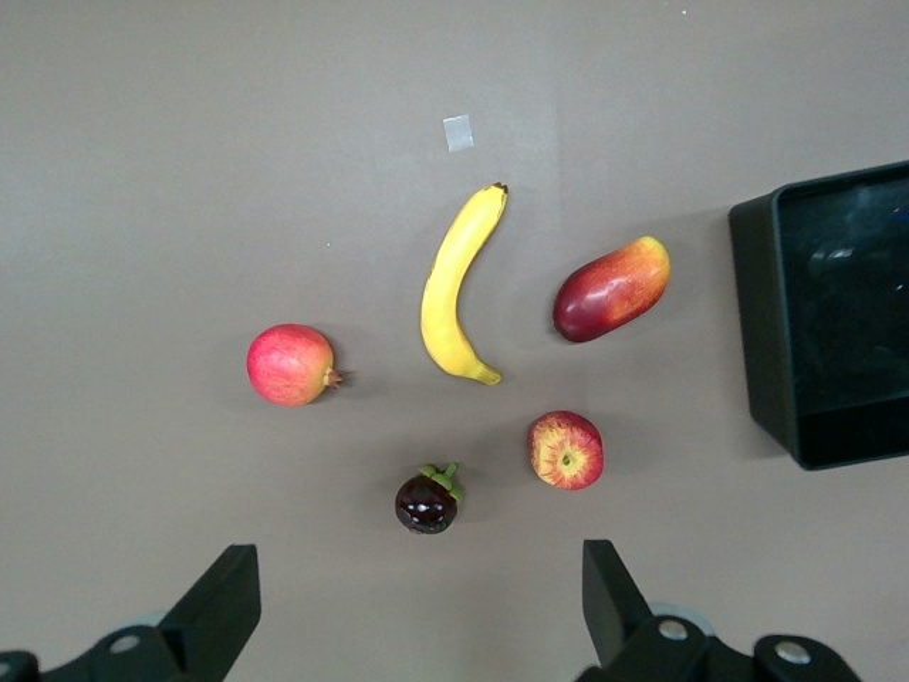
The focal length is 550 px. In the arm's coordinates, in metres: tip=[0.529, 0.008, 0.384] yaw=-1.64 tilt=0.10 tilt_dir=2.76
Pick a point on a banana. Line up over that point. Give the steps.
Banana: at (446, 341)
Spot straight below the gripper: (460, 341)
Gap right in the picture: about -0.013 m
Gap up in the picture: about 0.001 m
Picture right, in the arm's axes = (cos(yaw), sin(yaw)) = (cos(-1.64), sin(-1.64)) = (-0.069, -0.998)
Picture up, in the arm's axes = (-sin(yaw), cos(yaw)) = (0.998, -0.069)
Move = gap right * picture right + gap up * picture up = -0.013 * (-0.069, -0.998) + 0.001 * (0.998, -0.069) = (0.002, 0.013) m
Target = tip + move = (0.529, 0.008) + (0.002, 0.013) = (0.531, 0.021) m
Distance to move = sqrt(0.002^2 + 0.013^2) = 0.013 m
Lined up before moving (within 0.02 m)? 0.013 < 0.02, so yes
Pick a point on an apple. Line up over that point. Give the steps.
Apple: at (565, 444)
Spot straight below the gripper: (460, 341)
Gap right in the picture: about 0.094 m
Gap up in the picture: about -0.087 m
Picture right, in the arm's axes = (cos(yaw), sin(yaw)) = (cos(-1.64), sin(-1.64)) = (-0.069, -0.998)
Picture up, in the arm's axes = (-sin(yaw), cos(yaw)) = (0.998, -0.069)
Move = gap right * picture right + gap up * picture up = 0.094 * (-0.069, -0.998) + (-0.087) * (0.998, -0.069) = (-0.093, -0.088) m
Target = tip + move = (0.529, 0.008) + (-0.093, -0.088) = (0.436, -0.080) m
Distance to move = sqrt((-0.093)^2 + (-0.088)^2) = 0.128 m
Lined up before moving (within 0.02 m)? 0.128 >= 0.02, so no
